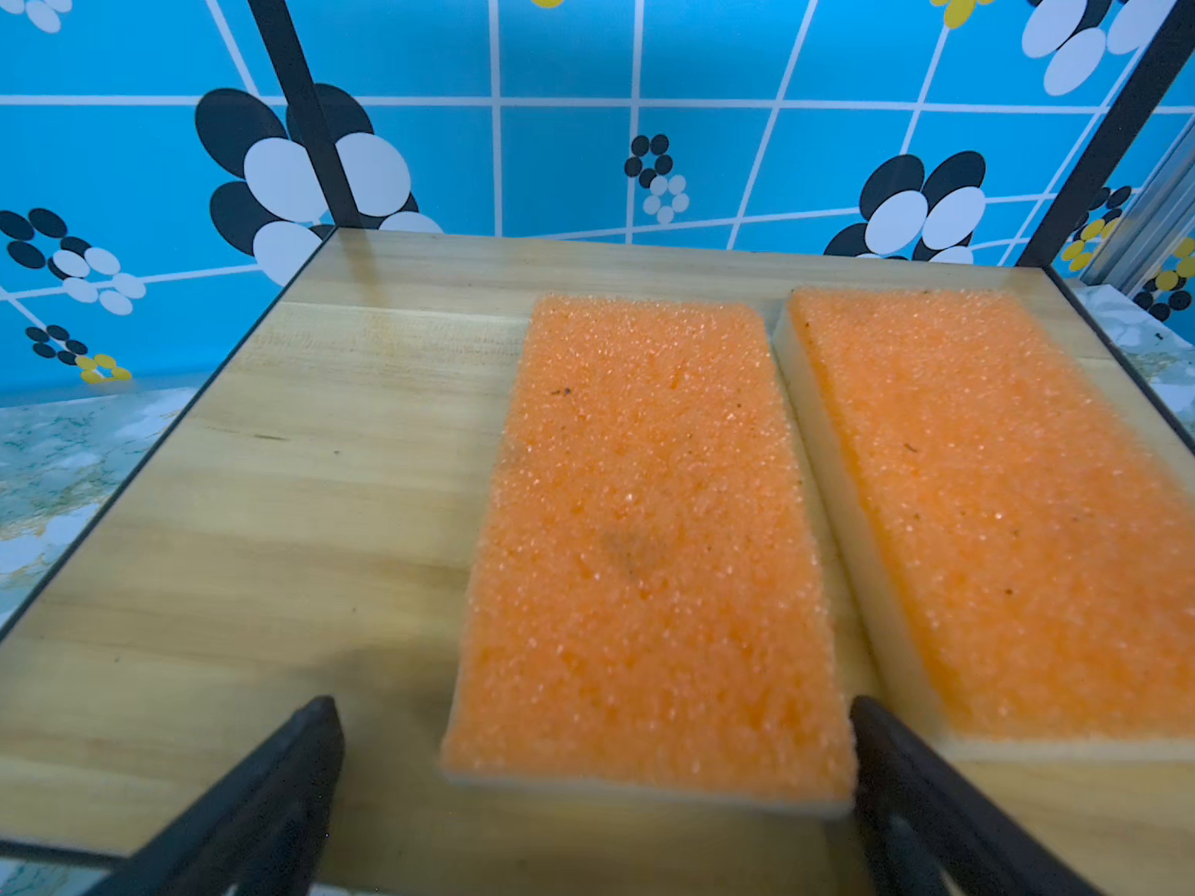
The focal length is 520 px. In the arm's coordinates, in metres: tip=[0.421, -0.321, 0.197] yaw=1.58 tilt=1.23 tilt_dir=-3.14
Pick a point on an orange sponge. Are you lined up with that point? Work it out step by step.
Orange sponge: at (650, 669)
Spot straight below the gripper: (584, 726)
Offset right in the picture ~ 0.011 m
Offset up in the picture ~ 0.005 m
Picture right, in the arm's axes = (cos(yaw), sin(yaw)) = (cos(1.58), sin(1.58)) = (-0.009, 1.000)
Picture up, in the arm's axes = (-sin(yaw), cos(yaw)) = (-1.000, -0.009)
Move = offset right * picture right + offset up * picture up = 0.011 * (-0.009, 1.000) + 0.005 * (-1.000, -0.009) = (-0.005, 0.011) m
Target = tip + move = (0.421, -0.321) + (-0.005, 0.011) = (0.416, -0.310) m
Length of the move = sqrt((-0.005)**2 + 0.011**2) = 0.012 m
Lined up (within 0.02 m)? 0.012 < 0.02, so yes
